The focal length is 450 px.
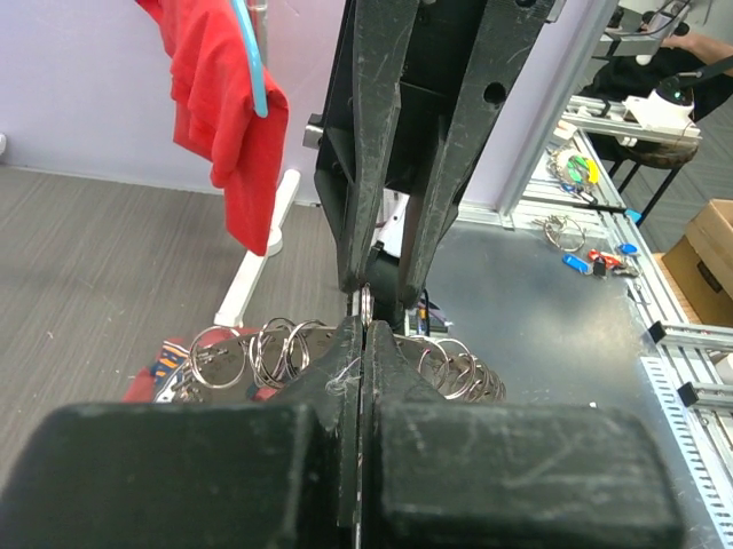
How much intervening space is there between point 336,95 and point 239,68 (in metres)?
0.277

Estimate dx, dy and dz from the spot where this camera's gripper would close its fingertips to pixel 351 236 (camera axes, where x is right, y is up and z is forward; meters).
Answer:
(-0.003, 0.031, 0.003)

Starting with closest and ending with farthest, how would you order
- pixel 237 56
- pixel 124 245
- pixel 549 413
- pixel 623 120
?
pixel 549 413, pixel 237 56, pixel 124 245, pixel 623 120

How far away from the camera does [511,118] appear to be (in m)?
0.766

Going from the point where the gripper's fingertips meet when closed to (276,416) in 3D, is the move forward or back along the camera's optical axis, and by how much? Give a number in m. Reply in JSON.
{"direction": "back", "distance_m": 0.115}

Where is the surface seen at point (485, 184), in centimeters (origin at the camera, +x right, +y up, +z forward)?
(23.0, 17.9, 87.2)

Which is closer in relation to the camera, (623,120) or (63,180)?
(63,180)

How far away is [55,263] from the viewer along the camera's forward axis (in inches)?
26.36

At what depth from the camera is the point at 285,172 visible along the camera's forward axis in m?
0.852

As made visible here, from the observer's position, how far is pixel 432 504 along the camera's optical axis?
0.031m

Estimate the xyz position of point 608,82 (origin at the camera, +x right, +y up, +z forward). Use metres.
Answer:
(0.788, 0.631, 1.446)

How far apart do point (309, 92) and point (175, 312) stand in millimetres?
410

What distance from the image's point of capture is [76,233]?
2.344 feet

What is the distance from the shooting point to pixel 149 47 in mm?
686

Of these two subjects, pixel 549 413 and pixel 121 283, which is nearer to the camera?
pixel 549 413

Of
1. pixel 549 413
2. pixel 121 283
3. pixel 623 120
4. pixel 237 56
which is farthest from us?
pixel 623 120

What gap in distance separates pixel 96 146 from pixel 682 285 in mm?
1324

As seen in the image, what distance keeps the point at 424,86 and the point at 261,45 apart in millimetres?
395

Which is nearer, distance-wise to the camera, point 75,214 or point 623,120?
point 75,214

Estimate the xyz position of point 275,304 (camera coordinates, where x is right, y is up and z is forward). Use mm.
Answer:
(-138, -43, 679)

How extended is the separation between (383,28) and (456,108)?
3.7 cm

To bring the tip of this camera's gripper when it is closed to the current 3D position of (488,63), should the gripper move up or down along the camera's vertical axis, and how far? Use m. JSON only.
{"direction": "up", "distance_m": 0.091}

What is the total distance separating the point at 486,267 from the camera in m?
0.797

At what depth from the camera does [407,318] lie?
68.9 centimetres

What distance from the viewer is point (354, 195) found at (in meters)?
0.157

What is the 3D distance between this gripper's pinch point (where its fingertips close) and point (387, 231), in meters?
0.421

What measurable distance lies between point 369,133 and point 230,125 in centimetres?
33.2
